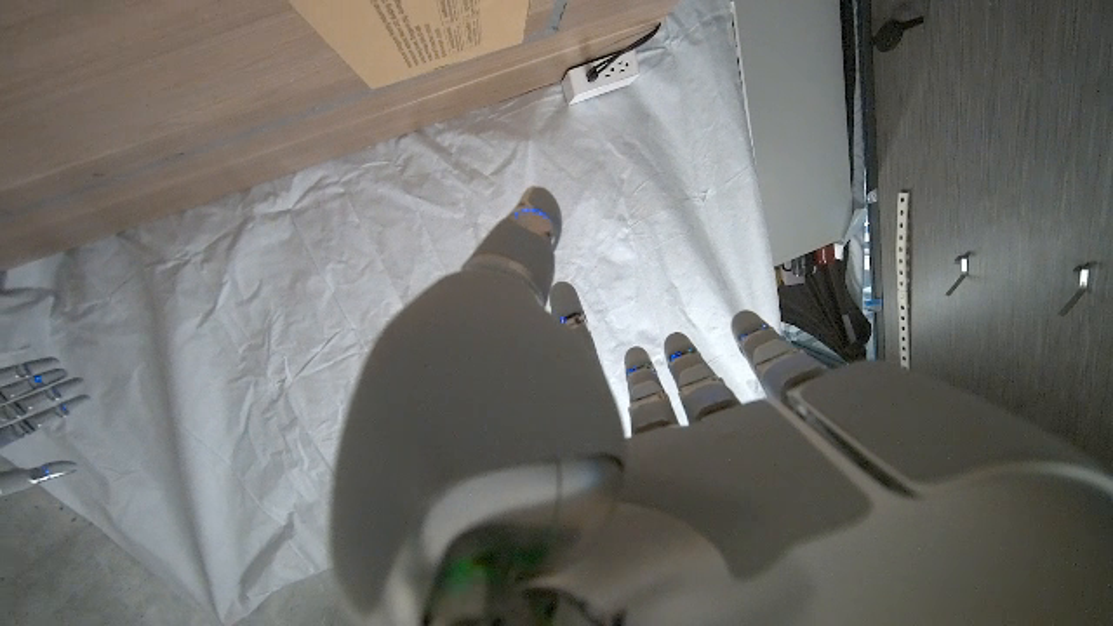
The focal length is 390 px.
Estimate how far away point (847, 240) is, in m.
1.747
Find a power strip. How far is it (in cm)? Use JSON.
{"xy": [619, 75], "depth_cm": 75.7}
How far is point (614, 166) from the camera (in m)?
0.824
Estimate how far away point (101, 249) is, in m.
0.759
